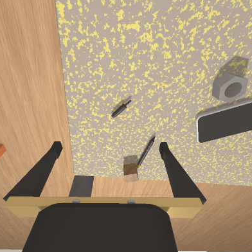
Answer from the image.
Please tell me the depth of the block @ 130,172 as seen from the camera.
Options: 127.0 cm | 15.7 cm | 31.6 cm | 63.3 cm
31.6 cm
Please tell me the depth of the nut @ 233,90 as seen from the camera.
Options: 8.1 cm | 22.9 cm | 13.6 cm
22.9 cm
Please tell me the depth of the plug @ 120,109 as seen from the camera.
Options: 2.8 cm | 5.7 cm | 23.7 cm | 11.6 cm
23.7 cm
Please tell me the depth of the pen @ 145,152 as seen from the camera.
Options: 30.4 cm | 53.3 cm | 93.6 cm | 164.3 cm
30.4 cm
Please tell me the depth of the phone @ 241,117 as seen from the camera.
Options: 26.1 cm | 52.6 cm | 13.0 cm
26.1 cm
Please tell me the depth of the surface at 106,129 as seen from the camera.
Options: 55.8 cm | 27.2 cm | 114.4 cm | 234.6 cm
27.2 cm
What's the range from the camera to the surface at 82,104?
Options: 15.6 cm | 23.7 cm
23.7 cm
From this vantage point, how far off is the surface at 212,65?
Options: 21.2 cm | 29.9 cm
21.2 cm
